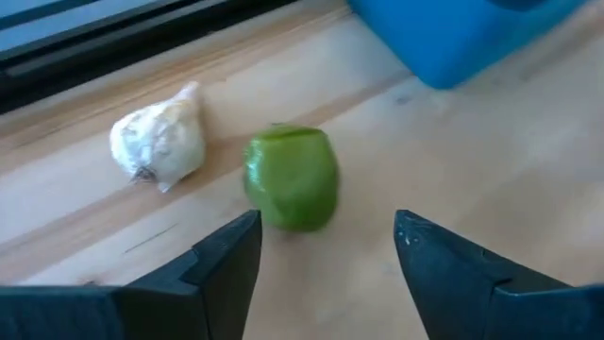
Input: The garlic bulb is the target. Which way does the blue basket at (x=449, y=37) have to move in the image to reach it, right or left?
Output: Left
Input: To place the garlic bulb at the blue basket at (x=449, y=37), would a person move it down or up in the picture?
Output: Up
